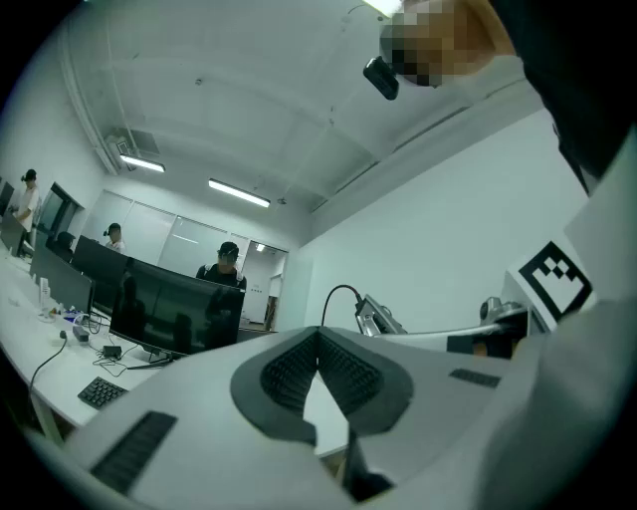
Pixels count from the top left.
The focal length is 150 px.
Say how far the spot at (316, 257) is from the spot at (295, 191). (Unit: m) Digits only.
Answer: 1.74
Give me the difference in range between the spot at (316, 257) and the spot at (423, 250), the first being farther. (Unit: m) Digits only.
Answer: 1.55
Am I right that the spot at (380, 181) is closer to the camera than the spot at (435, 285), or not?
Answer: No
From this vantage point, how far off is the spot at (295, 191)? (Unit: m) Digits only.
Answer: 3.35
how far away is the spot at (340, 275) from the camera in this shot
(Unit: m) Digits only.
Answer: 1.98
